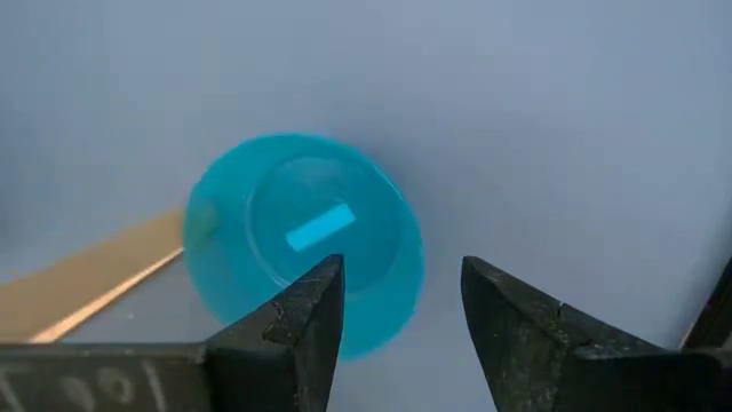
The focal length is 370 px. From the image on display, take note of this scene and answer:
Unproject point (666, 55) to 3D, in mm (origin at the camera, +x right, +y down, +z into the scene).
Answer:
(134, -70, 167)

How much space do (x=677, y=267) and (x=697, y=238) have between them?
0.02 m

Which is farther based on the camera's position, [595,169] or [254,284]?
[254,284]

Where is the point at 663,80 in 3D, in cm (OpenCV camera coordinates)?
(13.5, -5.9, 17.0)

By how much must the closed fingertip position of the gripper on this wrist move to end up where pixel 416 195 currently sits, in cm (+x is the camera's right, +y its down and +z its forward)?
(1.5, -2.6, 9.4)

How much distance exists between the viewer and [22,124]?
229 millimetres

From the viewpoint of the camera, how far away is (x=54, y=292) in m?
0.13

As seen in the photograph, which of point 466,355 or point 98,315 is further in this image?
point 98,315

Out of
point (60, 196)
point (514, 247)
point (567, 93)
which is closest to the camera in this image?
point (567, 93)

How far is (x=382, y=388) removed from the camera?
0.24 m

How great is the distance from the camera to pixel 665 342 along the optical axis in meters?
0.20

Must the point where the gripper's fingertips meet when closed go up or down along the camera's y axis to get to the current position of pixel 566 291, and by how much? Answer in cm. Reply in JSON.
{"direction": "down", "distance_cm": 2.7}

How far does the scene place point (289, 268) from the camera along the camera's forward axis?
8.86 inches

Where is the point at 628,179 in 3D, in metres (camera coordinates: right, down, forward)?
(0.129, -0.015, 0.184)

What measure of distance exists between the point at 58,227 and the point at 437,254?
24.9cm

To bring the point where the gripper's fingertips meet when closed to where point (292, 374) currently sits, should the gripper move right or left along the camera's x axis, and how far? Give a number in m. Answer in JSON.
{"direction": "left", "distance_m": 0.023}

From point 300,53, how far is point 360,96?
0.04 metres

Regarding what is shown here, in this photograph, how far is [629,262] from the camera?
195mm

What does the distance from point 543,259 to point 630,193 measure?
0.05 metres

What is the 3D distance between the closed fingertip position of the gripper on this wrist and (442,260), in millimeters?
106

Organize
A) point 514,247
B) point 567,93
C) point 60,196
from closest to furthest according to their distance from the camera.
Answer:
1. point 567,93
2. point 514,247
3. point 60,196

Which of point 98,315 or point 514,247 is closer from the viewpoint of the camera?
point 514,247

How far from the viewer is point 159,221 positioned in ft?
0.62

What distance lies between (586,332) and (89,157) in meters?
0.27

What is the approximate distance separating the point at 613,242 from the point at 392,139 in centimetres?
12.8

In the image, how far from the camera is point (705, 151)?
175 millimetres

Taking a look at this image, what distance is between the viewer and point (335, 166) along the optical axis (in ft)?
0.67
